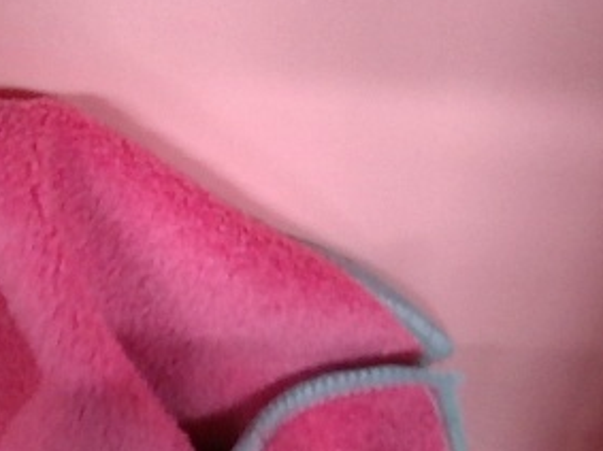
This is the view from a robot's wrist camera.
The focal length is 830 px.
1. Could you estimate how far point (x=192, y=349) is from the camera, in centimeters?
18.1 centimeters
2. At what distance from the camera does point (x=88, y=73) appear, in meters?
0.164 meters
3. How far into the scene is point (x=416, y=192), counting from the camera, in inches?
7.1 inches
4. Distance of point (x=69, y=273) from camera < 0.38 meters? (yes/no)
Yes
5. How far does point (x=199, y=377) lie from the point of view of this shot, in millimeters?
184 millimeters
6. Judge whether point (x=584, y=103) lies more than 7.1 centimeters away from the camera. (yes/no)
Yes
